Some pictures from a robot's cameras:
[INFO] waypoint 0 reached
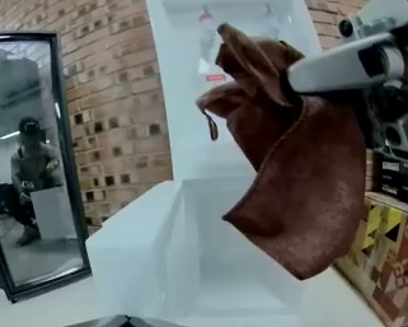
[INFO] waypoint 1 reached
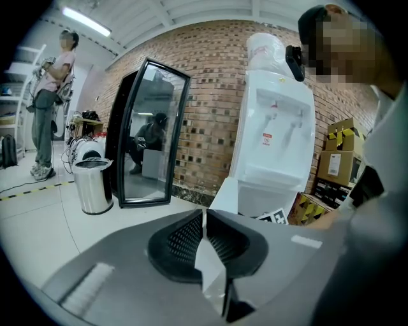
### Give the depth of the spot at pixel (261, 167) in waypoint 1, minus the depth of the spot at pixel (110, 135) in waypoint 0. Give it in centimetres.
-43.4 centimeters

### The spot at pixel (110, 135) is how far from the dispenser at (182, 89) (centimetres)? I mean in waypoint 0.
about 52.2 centimeters

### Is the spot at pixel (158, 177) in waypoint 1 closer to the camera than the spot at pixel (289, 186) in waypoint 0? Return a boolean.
false

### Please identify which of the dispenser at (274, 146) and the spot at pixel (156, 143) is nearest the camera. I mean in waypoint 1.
the dispenser at (274, 146)

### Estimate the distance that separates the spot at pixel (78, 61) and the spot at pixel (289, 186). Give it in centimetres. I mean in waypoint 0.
about 97.3 centimeters

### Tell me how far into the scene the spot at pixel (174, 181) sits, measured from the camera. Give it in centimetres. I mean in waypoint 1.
about 86.5 centimeters

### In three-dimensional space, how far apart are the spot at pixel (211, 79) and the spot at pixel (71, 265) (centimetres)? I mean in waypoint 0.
about 77.3 centimeters

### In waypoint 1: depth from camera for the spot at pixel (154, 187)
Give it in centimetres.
about 65.6 centimeters

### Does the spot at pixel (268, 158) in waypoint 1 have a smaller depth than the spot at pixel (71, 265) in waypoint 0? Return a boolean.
true

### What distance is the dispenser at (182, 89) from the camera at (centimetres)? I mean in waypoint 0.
about 35.0 centimeters

